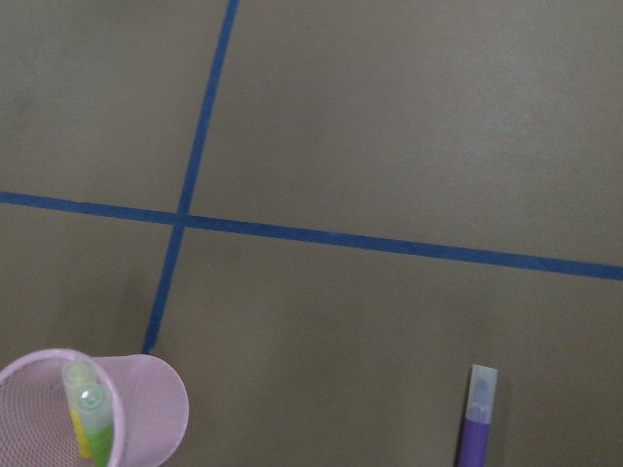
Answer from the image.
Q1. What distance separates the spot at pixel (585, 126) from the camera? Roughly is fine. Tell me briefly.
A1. Looking through the camera, the spot at pixel (585, 126) is about 0.34 m away.

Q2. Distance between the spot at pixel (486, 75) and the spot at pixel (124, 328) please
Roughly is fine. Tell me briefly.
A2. The spot at pixel (486, 75) and the spot at pixel (124, 328) are 0.35 m apart.

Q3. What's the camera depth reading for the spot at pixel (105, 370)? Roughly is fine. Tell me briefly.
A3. The estimated depth of the spot at pixel (105, 370) from the camera is 0.25 m.

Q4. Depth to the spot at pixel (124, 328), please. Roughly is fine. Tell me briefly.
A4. Along the camera's viewing axis, the spot at pixel (124, 328) is 0.35 m out.

